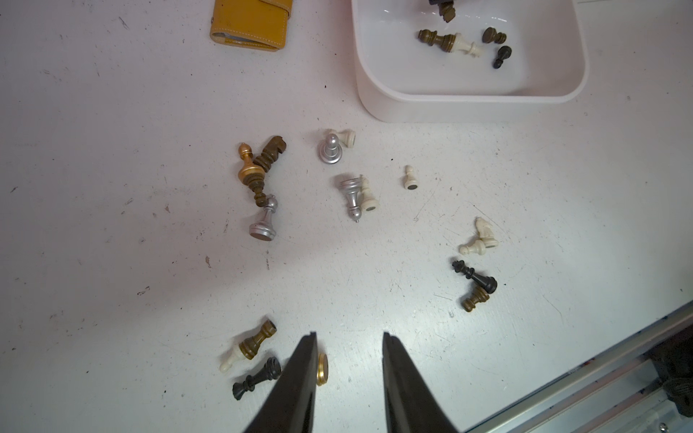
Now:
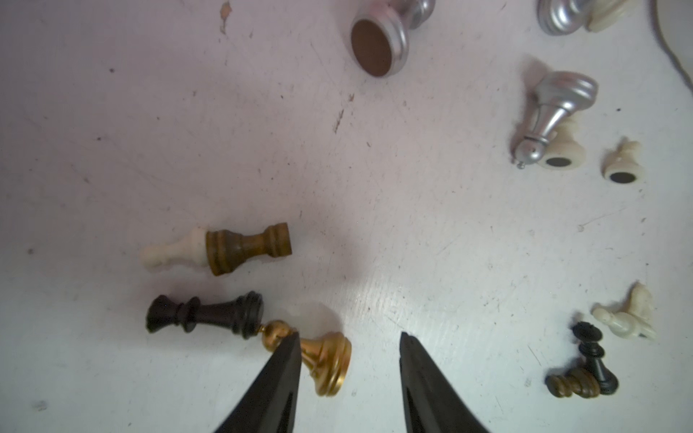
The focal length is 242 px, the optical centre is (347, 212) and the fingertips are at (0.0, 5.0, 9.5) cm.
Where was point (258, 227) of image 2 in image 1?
[258, 329]
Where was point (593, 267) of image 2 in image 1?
[440, 230]
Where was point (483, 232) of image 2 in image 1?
[363, 259]
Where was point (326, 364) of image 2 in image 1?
[318, 366]
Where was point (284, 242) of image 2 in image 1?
[271, 329]
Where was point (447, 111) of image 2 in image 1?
[310, 225]
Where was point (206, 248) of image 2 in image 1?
[241, 351]
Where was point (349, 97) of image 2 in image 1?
[266, 252]
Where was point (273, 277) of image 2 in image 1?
[276, 346]
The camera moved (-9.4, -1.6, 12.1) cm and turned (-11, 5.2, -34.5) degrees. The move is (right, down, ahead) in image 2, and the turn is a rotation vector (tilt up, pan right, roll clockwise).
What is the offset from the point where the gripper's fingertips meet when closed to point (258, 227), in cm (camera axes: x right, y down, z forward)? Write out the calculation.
In image 1: (258, 329)
Lens distortion: small, but non-square pixels can throw off triangulation
Estimated depth ≈ 10.8 cm
Right of the camera = (x − centre x) × depth ÷ focal length = (258 − 347) × 10.8 ÷ 242 = -4.0 cm
Down from the camera = (y − centre y) × depth ÷ focal length = (227 − 212) × 10.8 ÷ 242 = 0.7 cm
From the fingertips = (right, down, depth) − fingertips = (-4.0, 0.7, 10.8) − (0.0, 5.0, 9.5) = (-4.0, -4.3, 1.3) cm
Between the fingers? no
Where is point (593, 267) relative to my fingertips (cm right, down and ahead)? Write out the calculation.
In image 1: (440, 230)
Lens distortion: small
Without the rotation = (440, 230) rotated by (11, -5.2, 34.5) degrees = (404, 228)
Disparity in x = 404 − 593 = -189 px
Pixels from centre = 404 − 347 = 57 px
Depth = (focal length × move right − pixels from centre × move ahead) ÷ disparity = (242 × (-9.4) − 57 × 12.1) ÷ (-189) = (-2274.8 − 689.7) ÷ (-189) = -2964.5 ÷ (-189) = 15.7 cm
Right of the camera ≈ 16.0 cm
Down from the camera ≈ 3.3 cm
From the fingertips = (right, down, depth) − fingertips = (16.0, 3.3, 15.7) − (0.0, 5.0, 9.5) = (16.0, -1.7, 6.2) cm
Between the fingers? no
